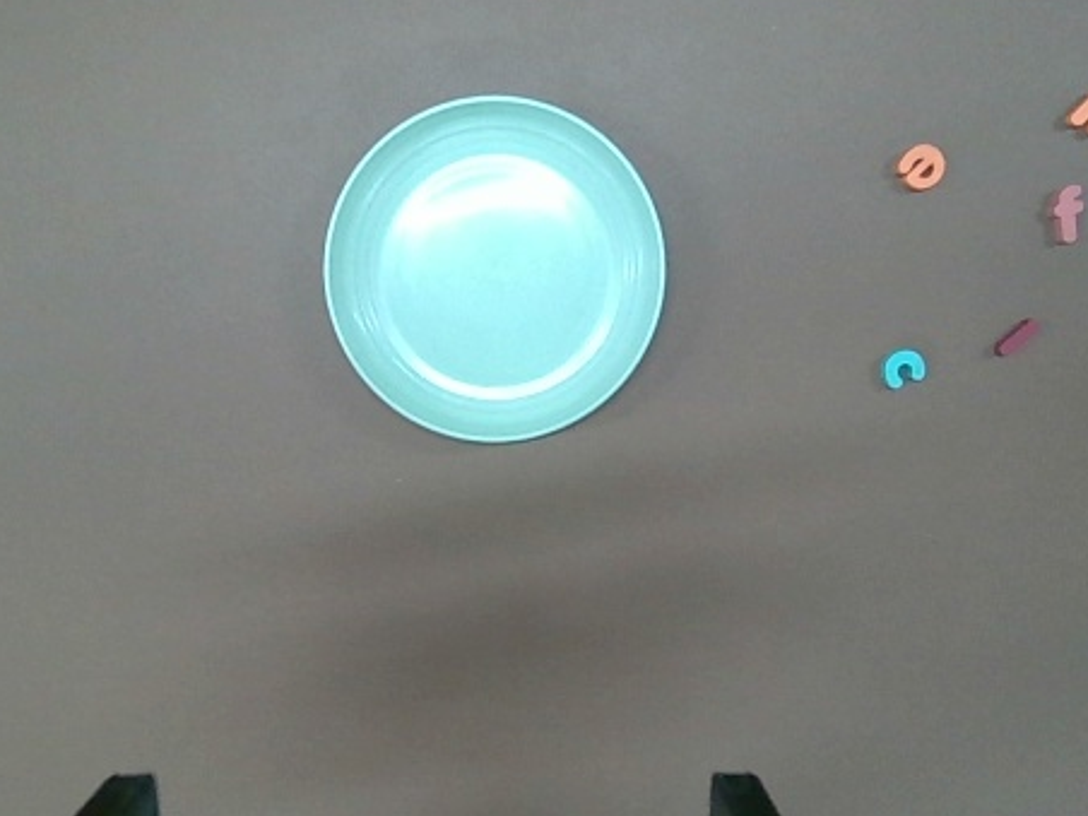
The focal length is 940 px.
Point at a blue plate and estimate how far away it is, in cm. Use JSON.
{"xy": [497, 249], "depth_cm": 55.8}
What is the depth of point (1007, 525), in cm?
58.7
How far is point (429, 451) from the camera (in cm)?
58.3
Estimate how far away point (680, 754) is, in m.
0.61
